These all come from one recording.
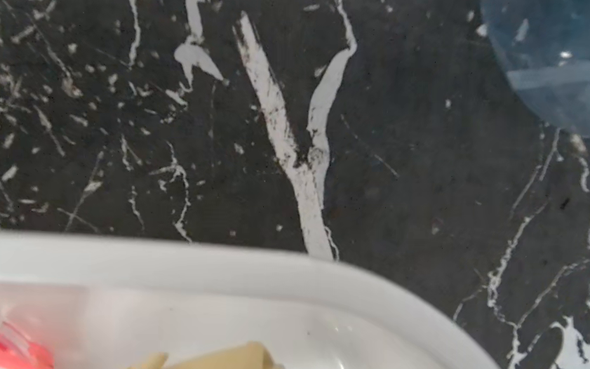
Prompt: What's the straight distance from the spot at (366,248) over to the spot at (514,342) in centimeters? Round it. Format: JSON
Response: {"estimate_cm": 5}

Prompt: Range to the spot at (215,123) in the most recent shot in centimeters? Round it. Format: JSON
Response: {"estimate_cm": 13}

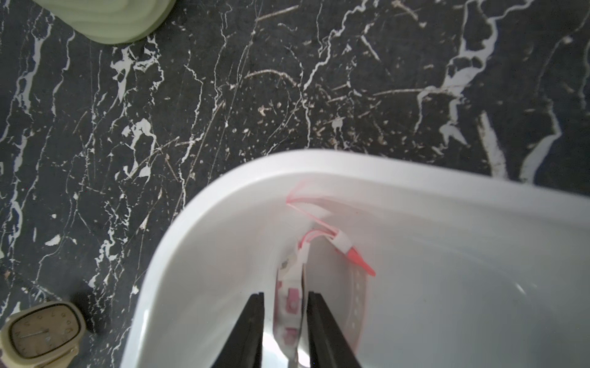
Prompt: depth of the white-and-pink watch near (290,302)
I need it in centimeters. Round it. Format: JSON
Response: {"estimate_cm": 8}

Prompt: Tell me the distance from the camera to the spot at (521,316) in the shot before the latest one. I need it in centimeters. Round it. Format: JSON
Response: {"estimate_cm": 15}

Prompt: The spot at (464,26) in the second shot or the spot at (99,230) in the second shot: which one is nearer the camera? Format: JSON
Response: {"estimate": "spot at (464,26) in the second shot"}

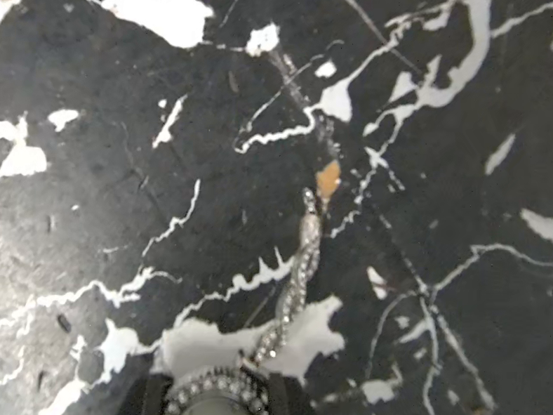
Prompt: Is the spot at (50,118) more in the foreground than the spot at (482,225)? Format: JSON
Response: {"estimate": true}

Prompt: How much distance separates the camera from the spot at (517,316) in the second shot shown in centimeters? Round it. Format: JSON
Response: {"estimate_cm": 9}

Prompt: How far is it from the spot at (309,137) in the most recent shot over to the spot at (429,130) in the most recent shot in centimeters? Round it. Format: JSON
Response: {"estimate_cm": 3}

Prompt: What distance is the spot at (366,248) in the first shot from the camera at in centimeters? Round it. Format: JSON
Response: {"estimate_cm": 14}

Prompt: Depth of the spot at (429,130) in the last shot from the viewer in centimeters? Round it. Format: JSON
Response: {"estimate_cm": 11}

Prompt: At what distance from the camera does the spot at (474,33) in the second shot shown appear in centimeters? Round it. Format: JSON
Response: {"estimate_cm": 11}

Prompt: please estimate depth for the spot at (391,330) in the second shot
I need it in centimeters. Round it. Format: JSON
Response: {"estimate_cm": 10}

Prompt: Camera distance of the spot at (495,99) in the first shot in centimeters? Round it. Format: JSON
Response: {"estimate_cm": 15}

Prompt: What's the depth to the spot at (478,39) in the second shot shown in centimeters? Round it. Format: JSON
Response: {"estimate_cm": 11}

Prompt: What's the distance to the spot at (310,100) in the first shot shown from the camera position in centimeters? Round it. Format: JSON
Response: {"estimate_cm": 14}

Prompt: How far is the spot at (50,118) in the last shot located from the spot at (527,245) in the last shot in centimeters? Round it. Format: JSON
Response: {"estimate_cm": 11}

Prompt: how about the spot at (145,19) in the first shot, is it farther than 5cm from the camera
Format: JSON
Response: {"estimate": true}

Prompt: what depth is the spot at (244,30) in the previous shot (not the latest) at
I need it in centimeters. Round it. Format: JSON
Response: {"estimate_cm": 14}

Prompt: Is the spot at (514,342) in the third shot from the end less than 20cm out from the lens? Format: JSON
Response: {"estimate": true}

